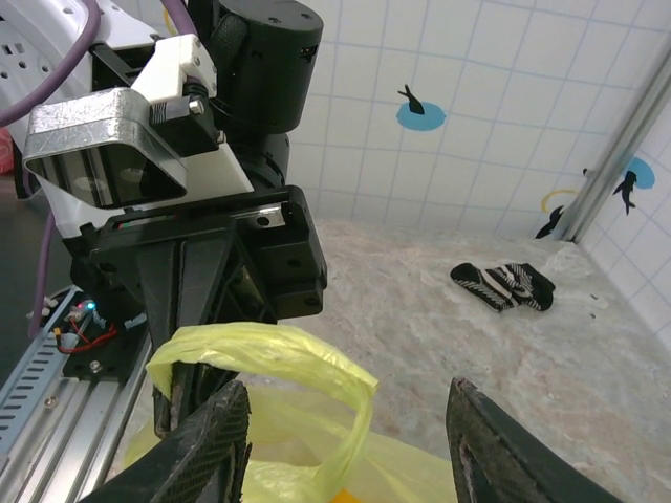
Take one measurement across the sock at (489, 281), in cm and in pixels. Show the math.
Actual span: about 10.3 cm
Opposite edges: (463, 263), (519, 302)
Apparent span = sqrt((519 - 463)^2 + (302 - 263)^2) = 68 px
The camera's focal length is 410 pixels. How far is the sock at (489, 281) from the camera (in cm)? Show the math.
Distance from the camera = focal length * actual span / apparent span = 410 * 10.3 / 68 = 62.1 cm
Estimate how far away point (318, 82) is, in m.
0.658
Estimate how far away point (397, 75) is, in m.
0.657
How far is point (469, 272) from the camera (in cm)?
65.9
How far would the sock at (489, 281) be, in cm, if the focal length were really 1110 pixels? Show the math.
Distance from the camera = focal length * actual span / apparent span = 1110 * 10.3 / 68 = 168.1 cm
